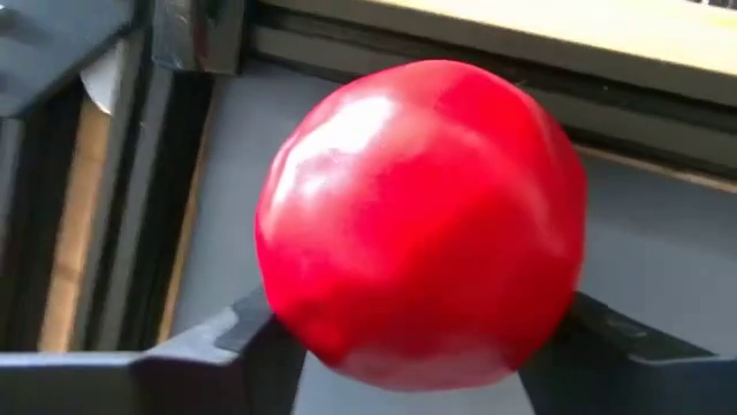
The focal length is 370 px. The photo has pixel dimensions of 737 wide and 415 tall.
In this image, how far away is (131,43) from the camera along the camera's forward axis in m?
0.122

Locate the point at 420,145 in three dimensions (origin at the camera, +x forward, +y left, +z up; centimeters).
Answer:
(6.1, -0.8, 1.1)

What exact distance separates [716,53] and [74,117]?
0.686ft

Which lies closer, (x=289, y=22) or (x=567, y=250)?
(x=567, y=250)

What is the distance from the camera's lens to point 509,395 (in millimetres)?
126

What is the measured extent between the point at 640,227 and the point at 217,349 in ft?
0.395

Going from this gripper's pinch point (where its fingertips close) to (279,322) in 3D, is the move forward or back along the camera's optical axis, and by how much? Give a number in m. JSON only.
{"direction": "back", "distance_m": 0.036}

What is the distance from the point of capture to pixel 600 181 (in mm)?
114

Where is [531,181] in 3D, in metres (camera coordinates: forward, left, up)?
(0.063, -0.027, 0.005)

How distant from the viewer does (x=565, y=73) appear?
0.327ft

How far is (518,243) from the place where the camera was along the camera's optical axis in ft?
0.205

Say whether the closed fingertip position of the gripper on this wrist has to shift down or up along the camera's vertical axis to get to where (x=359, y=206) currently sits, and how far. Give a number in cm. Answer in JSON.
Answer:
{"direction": "up", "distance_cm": 2.0}

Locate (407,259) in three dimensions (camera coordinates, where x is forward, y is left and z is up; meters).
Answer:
(0.062, -0.006, -0.008)

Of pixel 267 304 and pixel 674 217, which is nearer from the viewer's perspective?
pixel 267 304

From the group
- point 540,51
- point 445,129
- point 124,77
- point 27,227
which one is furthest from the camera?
point 27,227

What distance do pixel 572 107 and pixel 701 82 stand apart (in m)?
0.028

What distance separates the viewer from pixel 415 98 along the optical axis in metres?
0.064

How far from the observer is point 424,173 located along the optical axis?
61mm

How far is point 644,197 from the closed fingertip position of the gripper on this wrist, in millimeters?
76

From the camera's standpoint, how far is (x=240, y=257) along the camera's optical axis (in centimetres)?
14.7

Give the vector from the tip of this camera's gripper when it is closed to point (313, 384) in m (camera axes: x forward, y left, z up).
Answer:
(0.034, 0.032, -0.048)

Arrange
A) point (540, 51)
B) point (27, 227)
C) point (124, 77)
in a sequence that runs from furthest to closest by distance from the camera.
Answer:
point (27, 227)
point (124, 77)
point (540, 51)

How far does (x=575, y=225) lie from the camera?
6.9cm

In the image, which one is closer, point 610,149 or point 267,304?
point 267,304

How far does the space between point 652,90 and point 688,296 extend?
63 mm

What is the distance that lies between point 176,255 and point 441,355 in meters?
0.118

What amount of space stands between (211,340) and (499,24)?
0.104m
